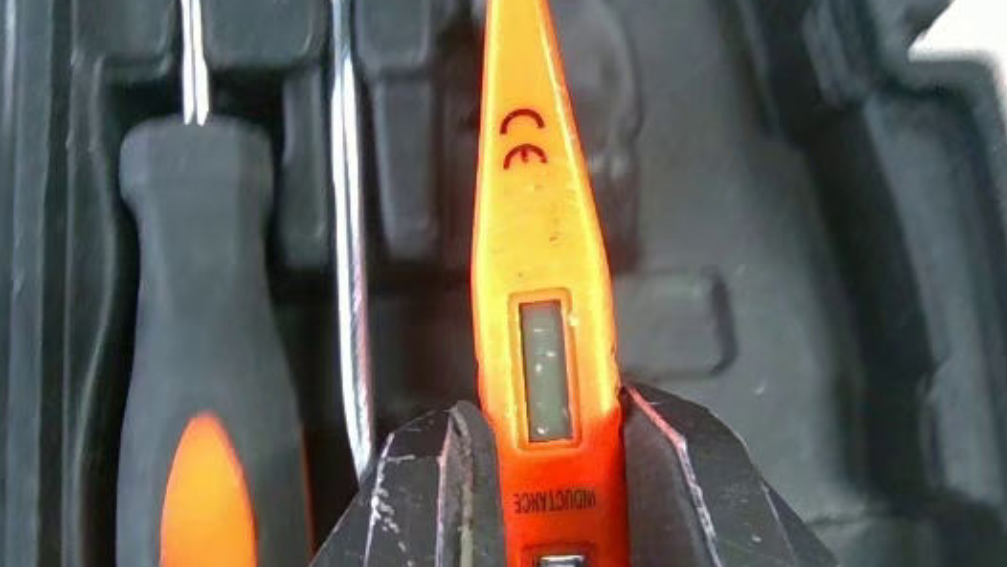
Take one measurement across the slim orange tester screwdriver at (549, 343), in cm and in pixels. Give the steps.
Actual size ≈ 1.7 cm
Endpoints: (477, 350), (613, 338)
Apparent size = √((613 - 477)² + (350 - 338)²) = 137 px
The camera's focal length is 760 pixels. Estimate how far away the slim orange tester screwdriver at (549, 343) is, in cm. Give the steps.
Depth = focal length · actual size / apparent size = 760 · 1.7 / 137 = 9.4 cm
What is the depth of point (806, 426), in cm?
11.9
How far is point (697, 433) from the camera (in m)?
0.08
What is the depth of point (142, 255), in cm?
10.2
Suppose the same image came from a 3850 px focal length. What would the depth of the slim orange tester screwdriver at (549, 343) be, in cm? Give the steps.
Depth = focal length · actual size / apparent size = 3850 · 1.7 / 137 = 47.8 cm
